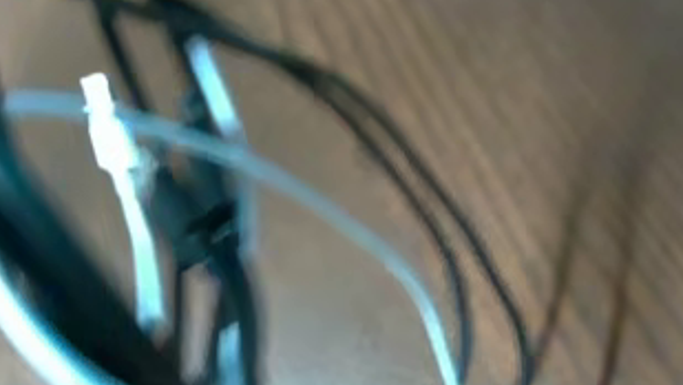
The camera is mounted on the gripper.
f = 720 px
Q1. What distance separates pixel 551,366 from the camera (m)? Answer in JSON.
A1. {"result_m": 0.293}

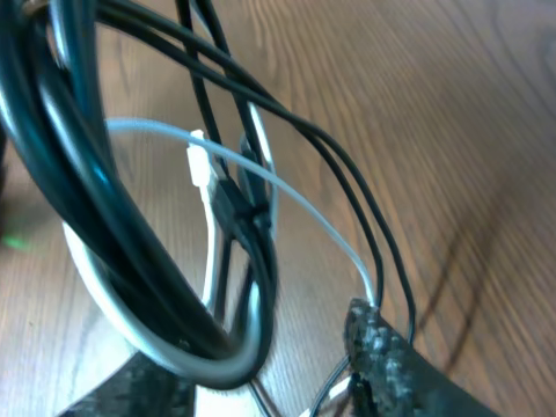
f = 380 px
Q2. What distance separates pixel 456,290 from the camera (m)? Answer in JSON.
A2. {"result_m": 0.268}

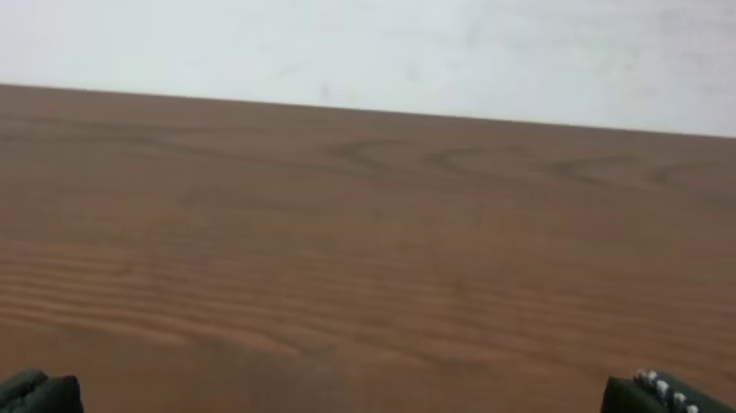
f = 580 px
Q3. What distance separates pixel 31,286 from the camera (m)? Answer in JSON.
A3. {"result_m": 0.351}

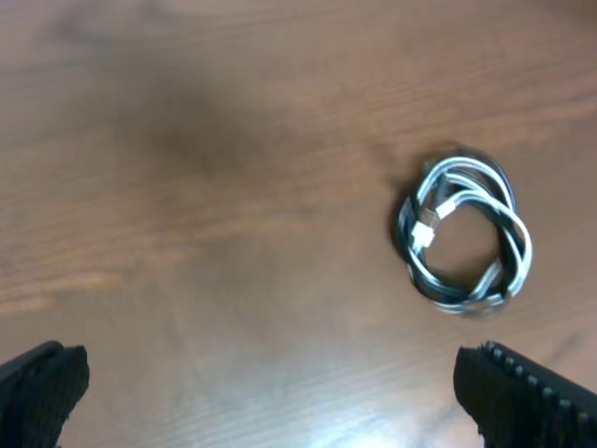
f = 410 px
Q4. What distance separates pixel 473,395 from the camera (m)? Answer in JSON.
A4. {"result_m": 0.091}

